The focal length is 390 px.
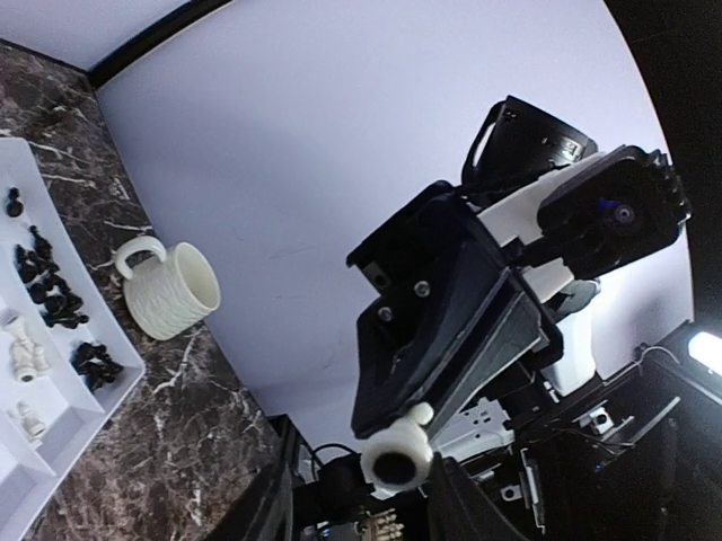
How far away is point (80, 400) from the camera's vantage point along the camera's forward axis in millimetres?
253

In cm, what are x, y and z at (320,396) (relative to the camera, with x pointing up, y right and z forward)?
(-22.8, -5.6, 68.6)

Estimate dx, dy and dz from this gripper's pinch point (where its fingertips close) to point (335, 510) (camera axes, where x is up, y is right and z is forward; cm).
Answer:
(-25.3, -2.3, 34.3)

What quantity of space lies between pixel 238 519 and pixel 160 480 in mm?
339

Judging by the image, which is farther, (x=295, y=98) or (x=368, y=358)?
(x=295, y=98)

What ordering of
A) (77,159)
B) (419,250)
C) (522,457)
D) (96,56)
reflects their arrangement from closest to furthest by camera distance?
1. (419,250)
2. (77,159)
3. (96,56)
4. (522,457)

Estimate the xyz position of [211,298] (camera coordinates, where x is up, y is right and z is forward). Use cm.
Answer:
(-3.2, -17.4, 46.0)

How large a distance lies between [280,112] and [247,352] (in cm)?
41.5

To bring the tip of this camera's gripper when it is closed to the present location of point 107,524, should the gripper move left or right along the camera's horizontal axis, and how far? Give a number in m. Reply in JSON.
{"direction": "left", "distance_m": 0.199}

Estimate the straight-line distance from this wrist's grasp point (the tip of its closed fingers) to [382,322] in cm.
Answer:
7.9

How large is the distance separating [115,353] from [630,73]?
950mm

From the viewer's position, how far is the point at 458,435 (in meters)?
0.450

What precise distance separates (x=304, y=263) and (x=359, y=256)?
18.00 inches

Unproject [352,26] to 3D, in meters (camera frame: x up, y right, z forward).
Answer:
(0.410, 0.002, 0.559)

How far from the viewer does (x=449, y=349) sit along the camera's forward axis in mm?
123

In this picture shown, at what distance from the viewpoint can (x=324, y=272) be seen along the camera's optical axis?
0.640 metres

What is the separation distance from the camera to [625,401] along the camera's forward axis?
664 millimetres

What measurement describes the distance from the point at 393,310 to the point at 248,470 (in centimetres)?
43.0

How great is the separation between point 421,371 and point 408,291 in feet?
0.180

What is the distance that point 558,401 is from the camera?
40.3 centimetres

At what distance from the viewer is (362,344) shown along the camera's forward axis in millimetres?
155

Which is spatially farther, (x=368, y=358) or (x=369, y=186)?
(x=369, y=186)

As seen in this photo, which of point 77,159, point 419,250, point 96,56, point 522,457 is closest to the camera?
point 419,250

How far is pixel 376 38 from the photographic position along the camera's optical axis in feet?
1.849

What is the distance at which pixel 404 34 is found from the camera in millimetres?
562

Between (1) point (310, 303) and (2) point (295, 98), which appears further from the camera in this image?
(1) point (310, 303)

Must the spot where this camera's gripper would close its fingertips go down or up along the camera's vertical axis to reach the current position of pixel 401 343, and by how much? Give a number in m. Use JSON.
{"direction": "up", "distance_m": 0.024}
